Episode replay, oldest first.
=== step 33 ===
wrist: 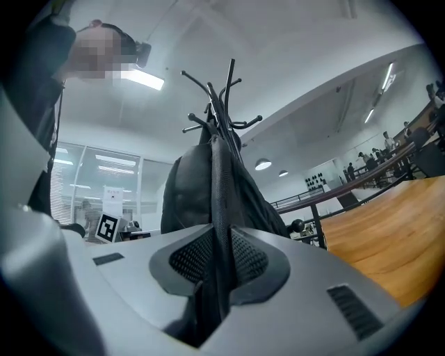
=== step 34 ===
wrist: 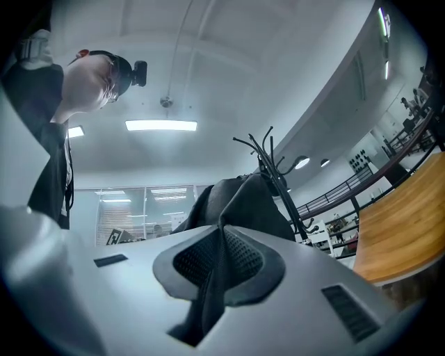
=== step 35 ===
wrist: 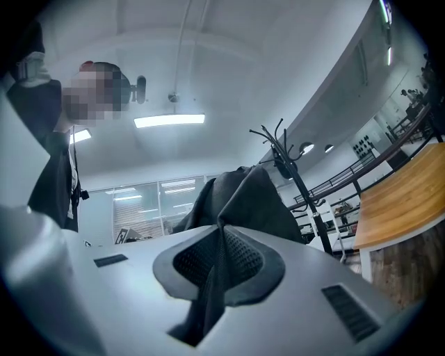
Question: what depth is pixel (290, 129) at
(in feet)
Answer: 5.3 feet.

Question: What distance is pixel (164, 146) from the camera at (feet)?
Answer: 8.2 feet.

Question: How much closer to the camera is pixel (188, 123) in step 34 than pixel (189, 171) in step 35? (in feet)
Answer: 2.9 feet.

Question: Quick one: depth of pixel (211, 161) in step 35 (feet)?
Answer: 9.4 feet.

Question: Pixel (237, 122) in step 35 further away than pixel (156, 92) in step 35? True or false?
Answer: True.

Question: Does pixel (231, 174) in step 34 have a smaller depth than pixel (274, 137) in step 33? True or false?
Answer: True.

